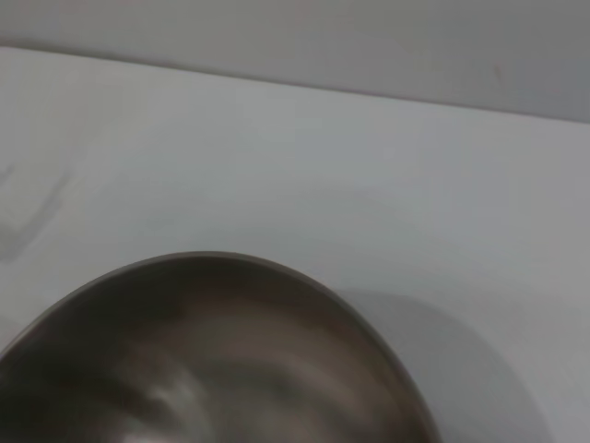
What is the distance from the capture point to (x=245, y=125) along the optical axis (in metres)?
0.396

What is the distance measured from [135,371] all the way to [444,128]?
0.227 meters

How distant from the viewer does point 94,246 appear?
0.372 metres

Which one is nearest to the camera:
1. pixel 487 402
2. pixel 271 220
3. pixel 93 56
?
pixel 487 402

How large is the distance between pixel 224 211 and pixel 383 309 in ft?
0.409

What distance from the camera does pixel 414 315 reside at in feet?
0.965

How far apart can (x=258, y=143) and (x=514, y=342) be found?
20.7cm

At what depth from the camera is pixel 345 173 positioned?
35.3 centimetres

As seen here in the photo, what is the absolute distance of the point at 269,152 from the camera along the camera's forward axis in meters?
0.378

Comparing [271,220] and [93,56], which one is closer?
[271,220]

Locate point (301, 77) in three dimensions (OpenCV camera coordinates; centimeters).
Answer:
(0.0, -10.1, 38.7)

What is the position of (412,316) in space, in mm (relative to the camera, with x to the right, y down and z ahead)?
(59, 49, 294)

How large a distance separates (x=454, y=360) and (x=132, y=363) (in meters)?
0.158

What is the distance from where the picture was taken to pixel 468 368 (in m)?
0.273

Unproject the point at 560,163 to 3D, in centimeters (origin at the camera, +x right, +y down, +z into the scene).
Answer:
(14.6, -3.3, 31.8)

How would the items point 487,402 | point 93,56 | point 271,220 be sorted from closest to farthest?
point 487,402 → point 271,220 → point 93,56

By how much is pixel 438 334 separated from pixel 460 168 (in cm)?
10.4

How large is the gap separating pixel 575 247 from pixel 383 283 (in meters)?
0.101

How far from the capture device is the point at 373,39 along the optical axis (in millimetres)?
333

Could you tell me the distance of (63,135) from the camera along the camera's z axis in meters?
0.442

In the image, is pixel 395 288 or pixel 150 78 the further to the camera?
pixel 150 78

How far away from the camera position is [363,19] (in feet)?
1.063

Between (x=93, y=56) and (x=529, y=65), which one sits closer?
(x=529, y=65)
